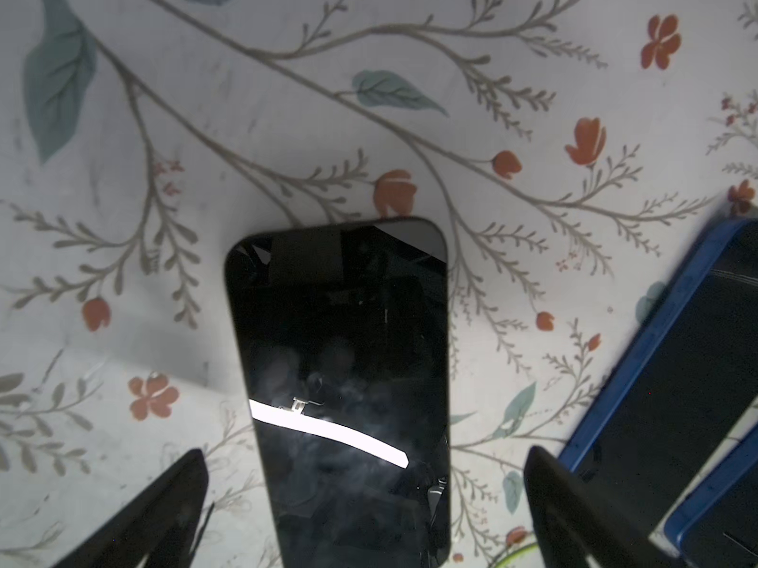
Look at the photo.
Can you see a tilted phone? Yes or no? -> Yes.
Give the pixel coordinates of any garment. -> Garment not found.
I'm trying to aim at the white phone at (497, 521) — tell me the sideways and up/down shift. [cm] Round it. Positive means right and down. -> Not in frame.
